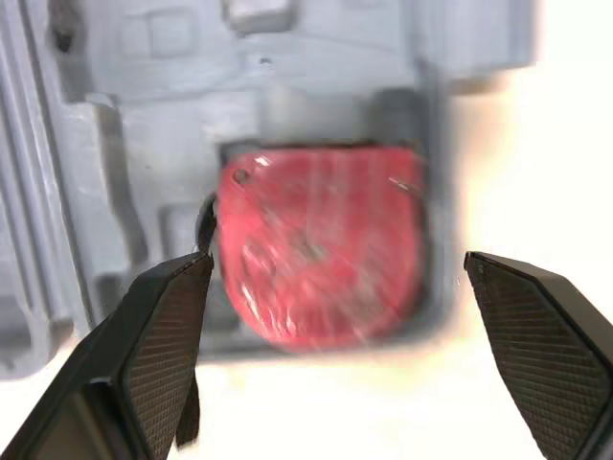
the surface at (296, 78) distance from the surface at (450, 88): 0.042 meters
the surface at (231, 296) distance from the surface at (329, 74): 0.067 meters
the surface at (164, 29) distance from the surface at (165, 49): 0.005 meters
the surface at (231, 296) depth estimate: 0.096 meters
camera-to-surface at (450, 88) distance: 0.096 meters
